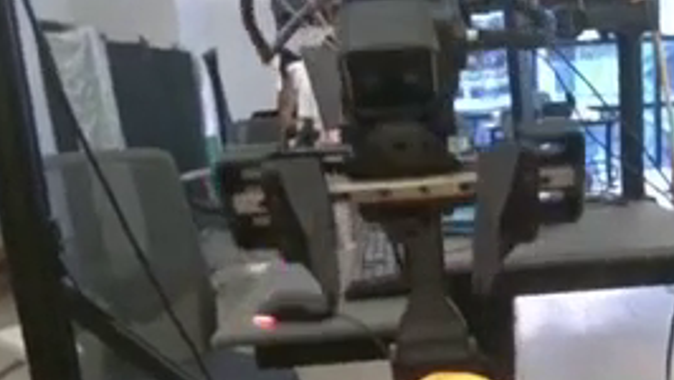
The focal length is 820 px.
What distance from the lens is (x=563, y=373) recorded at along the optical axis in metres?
3.24

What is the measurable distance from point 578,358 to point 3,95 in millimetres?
3015

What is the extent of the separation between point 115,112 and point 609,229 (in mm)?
4719

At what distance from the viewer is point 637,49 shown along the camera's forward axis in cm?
146.1

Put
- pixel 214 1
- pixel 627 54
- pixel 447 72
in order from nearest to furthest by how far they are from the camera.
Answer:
pixel 447 72 → pixel 627 54 → pixel 214 1

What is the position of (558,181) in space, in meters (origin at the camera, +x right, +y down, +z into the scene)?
(0.114, -0.005, 0.414)

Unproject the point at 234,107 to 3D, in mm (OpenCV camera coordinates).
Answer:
(-659, -539, 5889)

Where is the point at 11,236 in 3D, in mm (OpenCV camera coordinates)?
(-289, 46, 804)

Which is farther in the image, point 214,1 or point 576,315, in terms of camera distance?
point 214,1

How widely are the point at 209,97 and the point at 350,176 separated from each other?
18.218 feet

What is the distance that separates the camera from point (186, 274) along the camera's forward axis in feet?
7.66

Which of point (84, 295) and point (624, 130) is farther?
point (624, 130)

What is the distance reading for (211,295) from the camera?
7.846ft

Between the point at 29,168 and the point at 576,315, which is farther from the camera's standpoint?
the point at 576,315

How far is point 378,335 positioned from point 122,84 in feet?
16.06

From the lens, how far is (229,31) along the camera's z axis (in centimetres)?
586.7

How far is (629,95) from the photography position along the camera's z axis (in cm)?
149.8

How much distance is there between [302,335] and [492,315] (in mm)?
272

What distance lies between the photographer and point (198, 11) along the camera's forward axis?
5870 mm

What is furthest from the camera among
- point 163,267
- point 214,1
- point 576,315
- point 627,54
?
point 214,1

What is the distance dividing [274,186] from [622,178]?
50.82 inches

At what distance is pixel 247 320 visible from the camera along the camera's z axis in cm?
124.7

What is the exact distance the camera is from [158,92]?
5783mm
